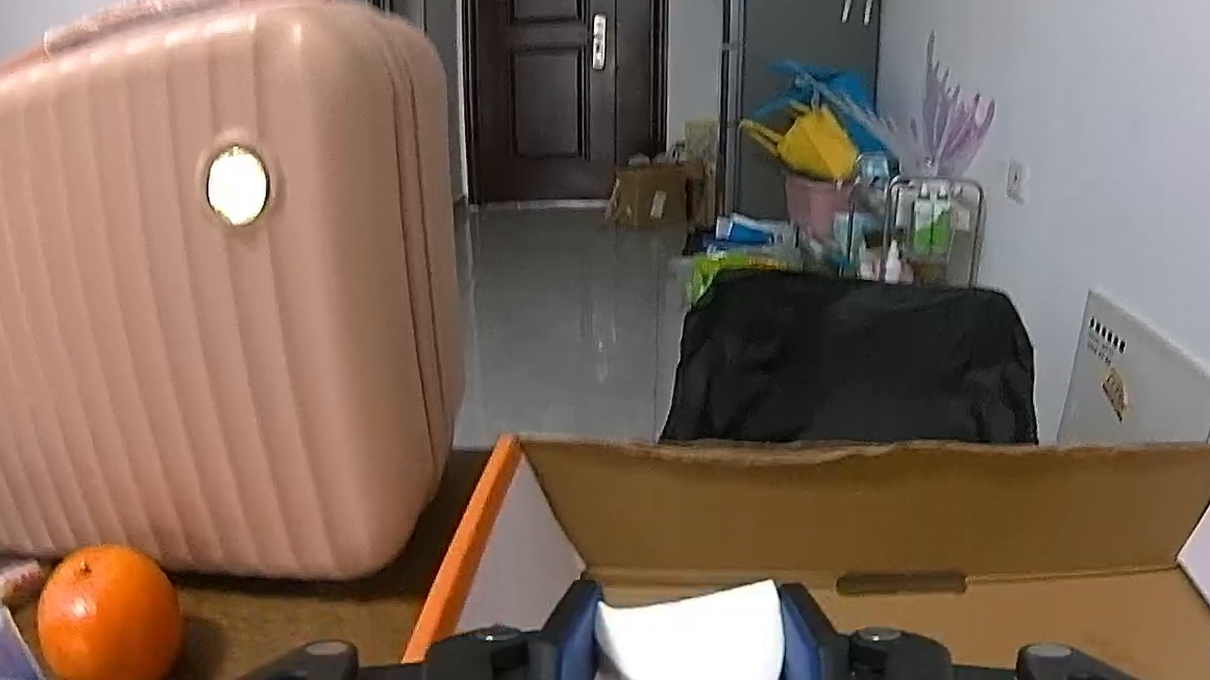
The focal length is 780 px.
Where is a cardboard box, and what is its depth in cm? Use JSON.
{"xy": [647, 195], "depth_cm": 397.3}
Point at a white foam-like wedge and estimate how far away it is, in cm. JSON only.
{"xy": [694, 670], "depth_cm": 12.6}
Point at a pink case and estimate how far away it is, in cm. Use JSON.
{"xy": [109, 359], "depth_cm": 24.2}
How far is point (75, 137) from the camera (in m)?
0.203
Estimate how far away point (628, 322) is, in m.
2.869
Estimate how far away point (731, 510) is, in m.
0.310
